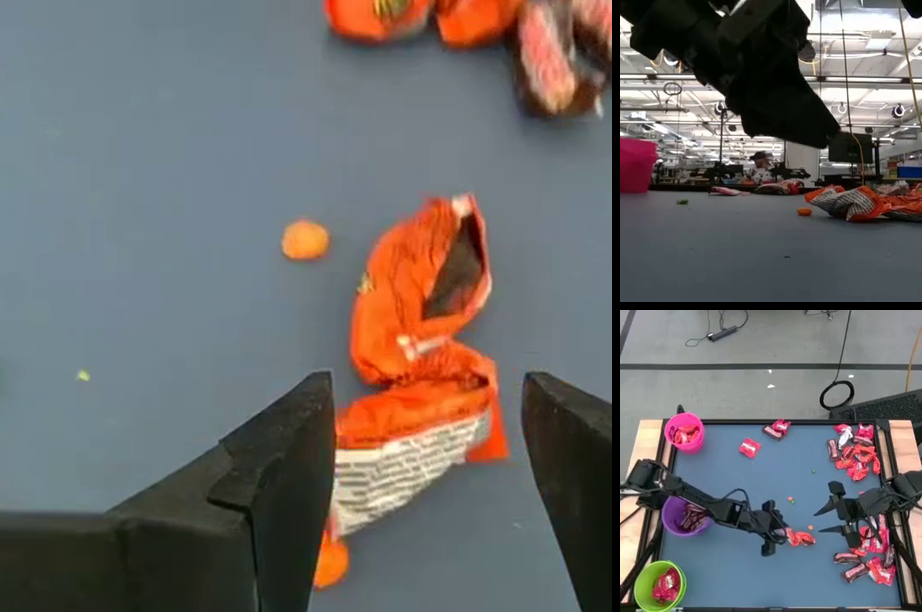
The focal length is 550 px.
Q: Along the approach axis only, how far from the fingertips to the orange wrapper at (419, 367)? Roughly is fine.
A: 6 cm
